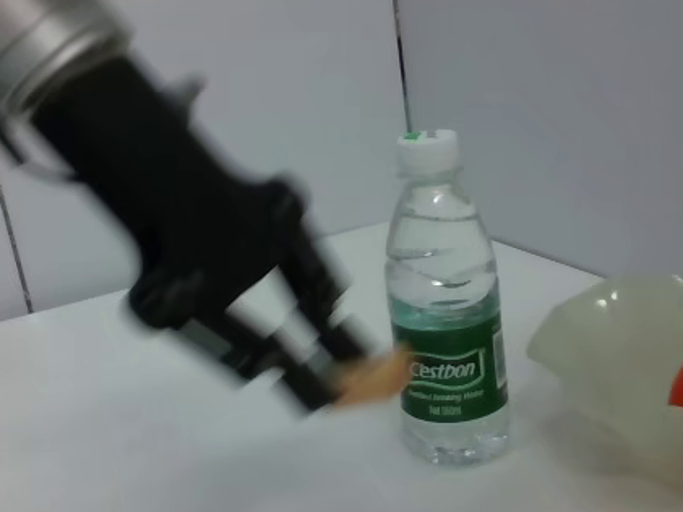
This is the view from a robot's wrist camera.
Identify whichever of the bottle at pixel <445, 324> and the point at <281, 237> lies farther from the camera. Answer in a sentence.

Between the bottle at pixel <445, 324> and the point at <281, 237>, the greater distance from the camera belongs to the bottle at pixel <445, 324>.

If you measured straight from the point at <284, 157> to the point at <399, 85> with a ruler, what would you get? Answer in a sentence.

Measured in 3D, the distance from the point at <284, 157> to the point at <399, 85> is 5.5 inches.

Which is nearest the camera out of the point at <500, 62> and the point at <498, 409>? Answer in a sentence.

Comparing the point at <500, 62> and the point at <498, 409>, the smaller distance from the camera belongs to the point at <498, 409>.

How far from the bottle at pixel <445, 324> is the point at <498, 409>? Answer in a sentence.

Taking depth into account, the point at <498, 409> and the bottle at pixel <445, 324> are 2.4 inches apart.

